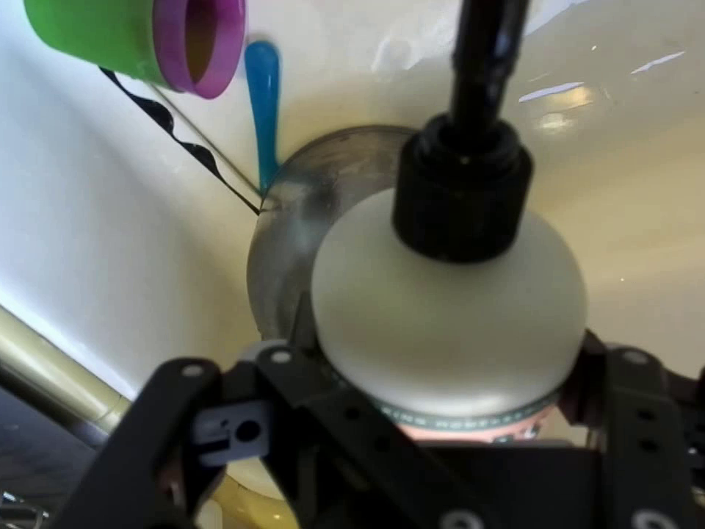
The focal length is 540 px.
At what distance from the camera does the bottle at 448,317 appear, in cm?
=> Around 10.7 centimetres.
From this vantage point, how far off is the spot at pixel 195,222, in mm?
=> Close to 431 millimetres.
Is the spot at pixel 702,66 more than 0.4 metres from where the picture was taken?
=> nope
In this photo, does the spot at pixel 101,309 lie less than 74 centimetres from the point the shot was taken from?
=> yep
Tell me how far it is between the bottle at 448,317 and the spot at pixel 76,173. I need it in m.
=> Close to 0.332 metres.
